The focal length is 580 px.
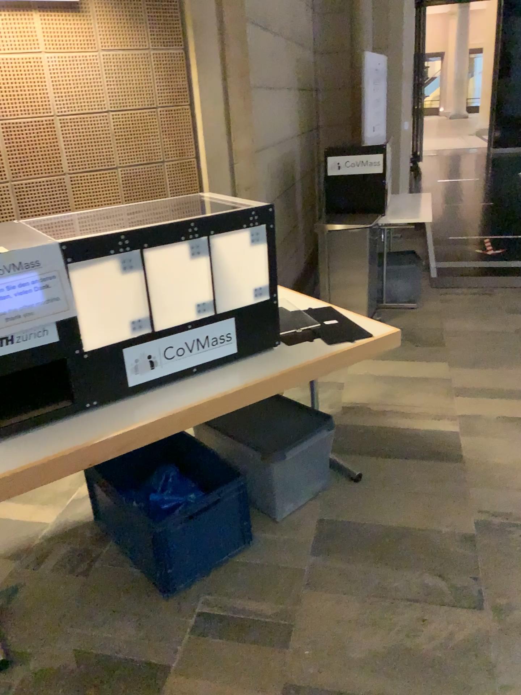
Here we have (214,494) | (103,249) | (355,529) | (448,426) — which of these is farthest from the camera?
(448,426)

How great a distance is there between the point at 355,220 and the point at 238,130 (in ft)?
5.07

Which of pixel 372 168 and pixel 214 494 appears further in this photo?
pixel 372 168

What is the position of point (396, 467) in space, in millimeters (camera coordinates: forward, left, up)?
(2625, -621, -577)

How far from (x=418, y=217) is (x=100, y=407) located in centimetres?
355

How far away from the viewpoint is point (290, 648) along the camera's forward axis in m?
1.79

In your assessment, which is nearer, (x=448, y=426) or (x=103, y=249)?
(x=103, y=249)

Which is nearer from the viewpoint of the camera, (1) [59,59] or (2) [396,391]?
(1) [59,59]

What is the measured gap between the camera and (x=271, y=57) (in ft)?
14.1

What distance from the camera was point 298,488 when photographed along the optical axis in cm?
239

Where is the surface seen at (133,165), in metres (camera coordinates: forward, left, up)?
(2.83, 0.62, 0.85)

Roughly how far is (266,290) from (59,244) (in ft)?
2.36

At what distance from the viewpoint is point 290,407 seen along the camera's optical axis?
2.54 metres

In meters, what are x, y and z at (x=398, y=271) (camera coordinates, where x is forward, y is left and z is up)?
(4.70, -1.14, 0.56)

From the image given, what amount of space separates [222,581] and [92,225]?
4.28ft

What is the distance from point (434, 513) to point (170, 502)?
105 centimetres

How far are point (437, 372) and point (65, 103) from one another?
2.46 metres

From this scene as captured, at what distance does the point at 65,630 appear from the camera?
1.91m

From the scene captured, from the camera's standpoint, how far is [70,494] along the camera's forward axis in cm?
256

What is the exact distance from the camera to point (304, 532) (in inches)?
89.1

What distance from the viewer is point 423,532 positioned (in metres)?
2.21

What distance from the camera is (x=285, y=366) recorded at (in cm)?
196

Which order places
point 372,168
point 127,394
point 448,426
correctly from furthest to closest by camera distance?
point 372,168 > point 448,426 > point 127,394
